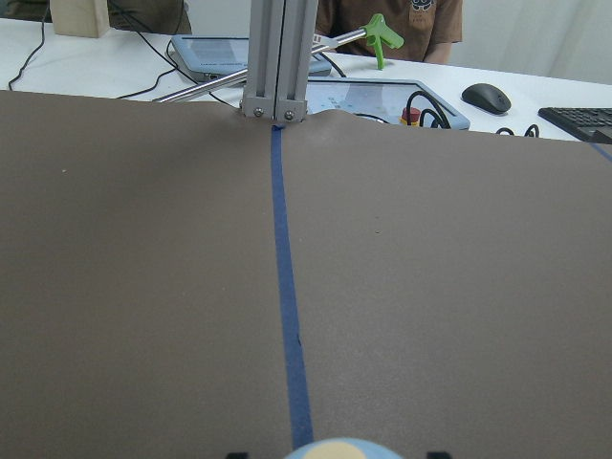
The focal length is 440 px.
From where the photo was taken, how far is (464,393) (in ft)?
0.754

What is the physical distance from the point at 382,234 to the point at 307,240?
0.059m

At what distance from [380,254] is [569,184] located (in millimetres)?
254

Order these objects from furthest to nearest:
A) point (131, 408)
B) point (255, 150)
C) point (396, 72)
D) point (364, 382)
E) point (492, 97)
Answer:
point (396, 72) > point (492, 97) > point (255, 150) > point (364, 382) > point (131, 408)

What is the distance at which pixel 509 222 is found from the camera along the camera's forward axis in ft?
1.218

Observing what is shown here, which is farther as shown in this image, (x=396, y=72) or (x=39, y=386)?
(x=396, y=72)

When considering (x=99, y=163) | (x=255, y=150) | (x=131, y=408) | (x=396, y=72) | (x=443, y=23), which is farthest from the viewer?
(x=443, y=23)

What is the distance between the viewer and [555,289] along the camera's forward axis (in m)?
0.308

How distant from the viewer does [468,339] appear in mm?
260

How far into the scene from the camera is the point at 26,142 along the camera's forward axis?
14.79 inches

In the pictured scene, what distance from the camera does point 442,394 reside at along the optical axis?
228 mm

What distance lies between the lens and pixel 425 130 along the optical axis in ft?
1.641

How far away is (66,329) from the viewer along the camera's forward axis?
0.758 ft

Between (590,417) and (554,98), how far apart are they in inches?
38.04

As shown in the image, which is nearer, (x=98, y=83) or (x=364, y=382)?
(x=364, y=382)

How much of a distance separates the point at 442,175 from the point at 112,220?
29.0 centimetres

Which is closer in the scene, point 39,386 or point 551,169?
point 39,386

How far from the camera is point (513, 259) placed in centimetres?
33.0

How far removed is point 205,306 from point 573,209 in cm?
33.9

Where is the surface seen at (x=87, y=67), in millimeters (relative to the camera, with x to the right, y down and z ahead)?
(-398, -299, 807)

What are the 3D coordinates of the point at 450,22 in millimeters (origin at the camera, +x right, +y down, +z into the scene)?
(421, -608, 1289)

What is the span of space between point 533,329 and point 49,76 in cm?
81.9

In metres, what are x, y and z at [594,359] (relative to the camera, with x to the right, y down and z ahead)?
(0.170, 0.075, 0.261)
